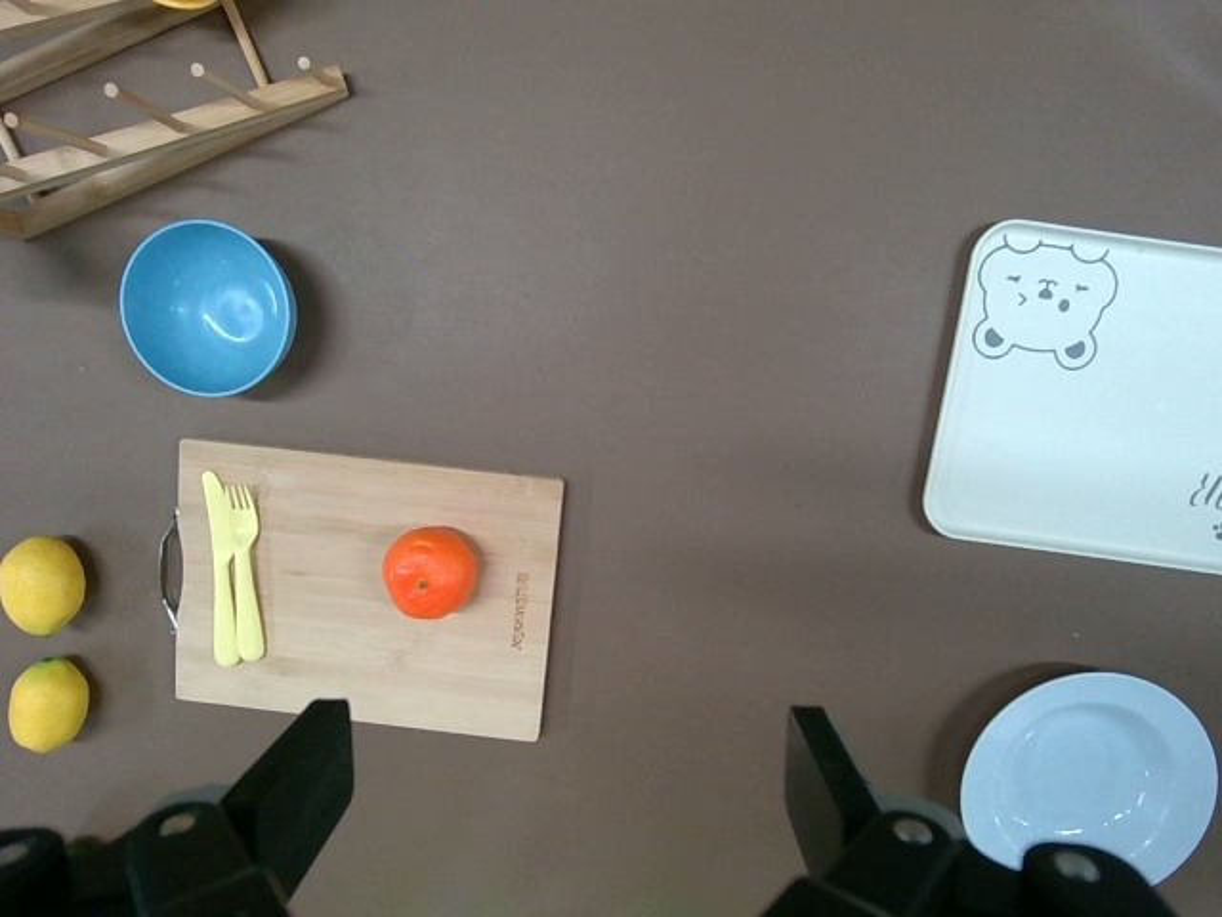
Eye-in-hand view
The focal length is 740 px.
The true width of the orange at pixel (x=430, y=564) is 7.3 cm.
